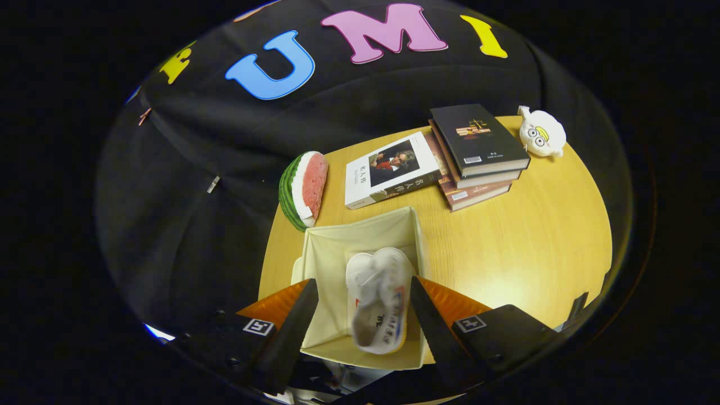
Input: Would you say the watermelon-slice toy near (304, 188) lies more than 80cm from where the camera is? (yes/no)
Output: no
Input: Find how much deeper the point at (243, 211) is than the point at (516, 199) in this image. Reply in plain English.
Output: 56.5cm.
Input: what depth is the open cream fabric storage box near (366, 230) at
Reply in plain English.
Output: Depth: 30.9cm.
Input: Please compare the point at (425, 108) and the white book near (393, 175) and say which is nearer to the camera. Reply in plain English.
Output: It looks like the white book near (393, 175) is nearer.
